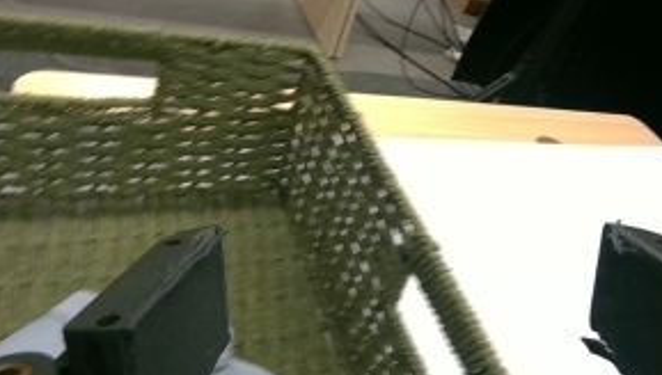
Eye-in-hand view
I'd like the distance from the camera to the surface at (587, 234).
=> 45.8 cm
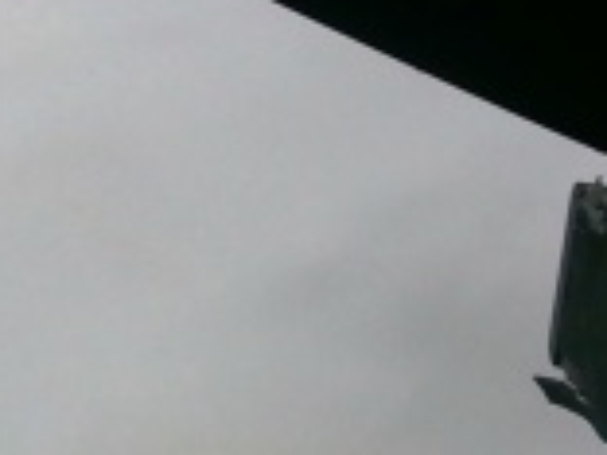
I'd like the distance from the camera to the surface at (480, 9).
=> 111.7 cm
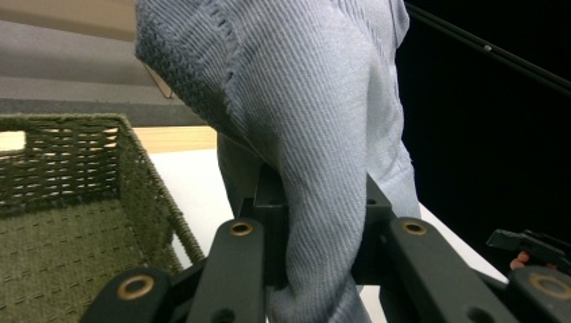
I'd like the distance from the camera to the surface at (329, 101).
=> 7.4 cm
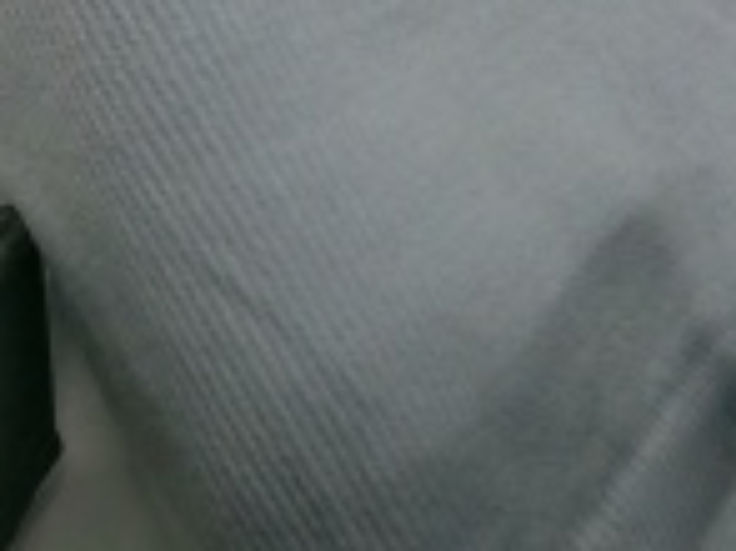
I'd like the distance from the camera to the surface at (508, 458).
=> 7.7 cm
